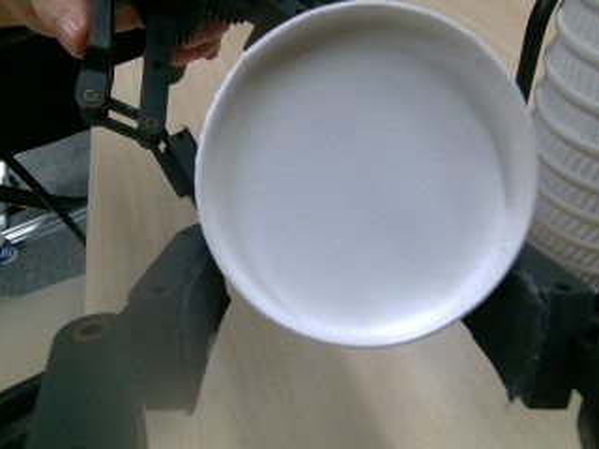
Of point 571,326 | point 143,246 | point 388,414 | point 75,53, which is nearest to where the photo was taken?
point 571,326

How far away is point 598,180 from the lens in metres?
0.144

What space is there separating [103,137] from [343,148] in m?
0.371

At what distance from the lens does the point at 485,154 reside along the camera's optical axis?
74 mm

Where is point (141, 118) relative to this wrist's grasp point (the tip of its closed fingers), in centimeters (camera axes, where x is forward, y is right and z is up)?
(4.0, -6.9, 4.6)

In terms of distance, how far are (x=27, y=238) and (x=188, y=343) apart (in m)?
1.454

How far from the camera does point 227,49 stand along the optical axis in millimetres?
447

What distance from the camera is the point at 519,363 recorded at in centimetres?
7.6

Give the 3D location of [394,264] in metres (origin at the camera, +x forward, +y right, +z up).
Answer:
(0.077, 0.018, -0.008)

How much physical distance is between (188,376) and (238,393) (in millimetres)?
140

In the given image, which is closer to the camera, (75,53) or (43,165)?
(75,53)

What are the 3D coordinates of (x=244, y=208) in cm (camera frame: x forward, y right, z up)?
(7.7, -1.0, 0.3)

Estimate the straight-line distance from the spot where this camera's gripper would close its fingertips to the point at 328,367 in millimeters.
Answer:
108

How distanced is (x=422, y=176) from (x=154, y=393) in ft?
0.204

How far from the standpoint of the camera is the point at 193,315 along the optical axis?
0.074m

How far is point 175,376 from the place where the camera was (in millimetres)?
71

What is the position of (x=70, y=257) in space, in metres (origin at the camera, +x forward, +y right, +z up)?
(1.173, -0.662, -0.095)

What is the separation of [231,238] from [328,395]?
0.141 metres

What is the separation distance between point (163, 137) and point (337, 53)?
10.5cm

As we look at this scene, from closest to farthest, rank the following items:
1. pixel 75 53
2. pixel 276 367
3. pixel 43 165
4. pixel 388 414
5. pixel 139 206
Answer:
1. pixel 75 53
2. pixel 388 414
3. pixel 276 367
4. pixel 139 206
5. pixel 43 165

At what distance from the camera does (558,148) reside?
152 millimetres

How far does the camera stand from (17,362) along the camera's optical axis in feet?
1.074

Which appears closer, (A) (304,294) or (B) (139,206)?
(A) (304,294)

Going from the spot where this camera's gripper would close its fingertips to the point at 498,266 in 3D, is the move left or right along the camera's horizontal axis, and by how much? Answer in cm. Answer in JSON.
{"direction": "right", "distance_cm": 2.6}

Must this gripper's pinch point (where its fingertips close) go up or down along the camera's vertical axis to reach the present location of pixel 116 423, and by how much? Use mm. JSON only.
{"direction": "down", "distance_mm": 18}

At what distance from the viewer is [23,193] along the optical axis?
1.189 m

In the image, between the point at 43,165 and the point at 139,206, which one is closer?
the point at 139,206
